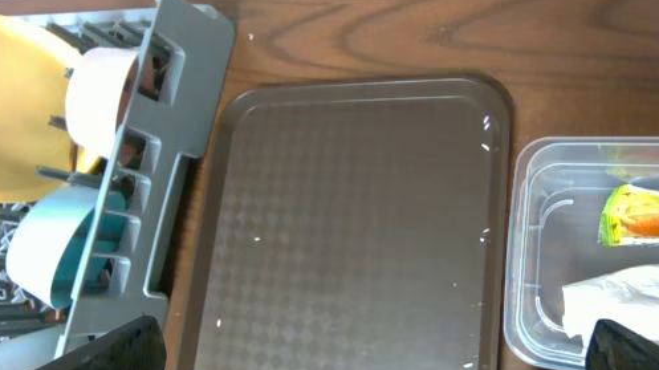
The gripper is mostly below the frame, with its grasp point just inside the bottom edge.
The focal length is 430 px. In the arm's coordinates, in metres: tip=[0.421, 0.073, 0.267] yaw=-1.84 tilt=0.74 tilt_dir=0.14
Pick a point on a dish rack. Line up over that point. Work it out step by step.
Dish rack: at (178, 32)
Going straight down, the gripper lands at: (486, 319)
Error right in the picture ≈ -0.272 m
Error up in the picture ≈ 0.266 m
Picture right, in the arm's axes = (cos(yaw), sin(yaw)) = (cos(-1.84), sin(-1.84)) = (-0.266, -0.964)
Picture up, in the arm's axes = (-sin(yaw), cos(yaw)) = (0.964, -0.266)
Move = error right × picture right + error up × picture up = -0.272 × (-0.266, -0.964) + 0.266 × (0.964, -0.266) = (0.329, 0.191) m
New position = tip + move = (0.421, 0.073) + (0.329, 0.191) = (0.750, 0.264) m
Length of the move = √(0.329² + 0.191²) = 0.380 m
Lined up to begin with (within 0.02 m)? 0.380 ≥ 0.02, so no
